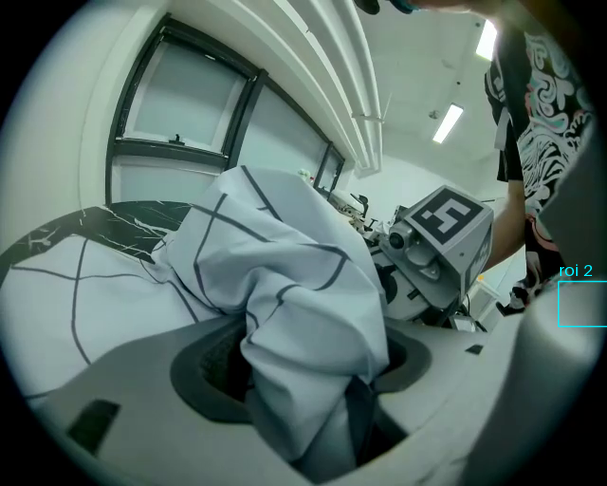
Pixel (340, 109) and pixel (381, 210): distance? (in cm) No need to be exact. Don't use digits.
two hundred seventy-nine centimetres
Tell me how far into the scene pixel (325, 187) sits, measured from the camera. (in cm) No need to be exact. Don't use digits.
two hundred ninety-two centimetres
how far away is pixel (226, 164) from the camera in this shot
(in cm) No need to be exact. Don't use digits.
one hundred three centimetres
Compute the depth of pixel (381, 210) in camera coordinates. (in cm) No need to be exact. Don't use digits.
three hundred forty-six centimetres
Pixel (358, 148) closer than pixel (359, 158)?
yes
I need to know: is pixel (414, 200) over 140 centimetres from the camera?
yes
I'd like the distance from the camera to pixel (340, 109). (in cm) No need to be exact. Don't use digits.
one hundred thirty-five centimetres
